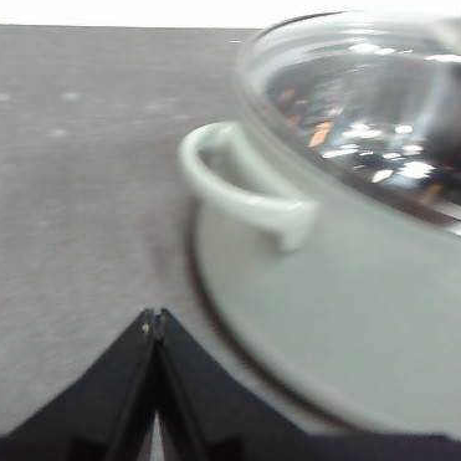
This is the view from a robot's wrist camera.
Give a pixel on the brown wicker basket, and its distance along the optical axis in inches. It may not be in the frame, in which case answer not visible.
not visible
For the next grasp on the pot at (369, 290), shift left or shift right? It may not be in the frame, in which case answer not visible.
I'd say right.
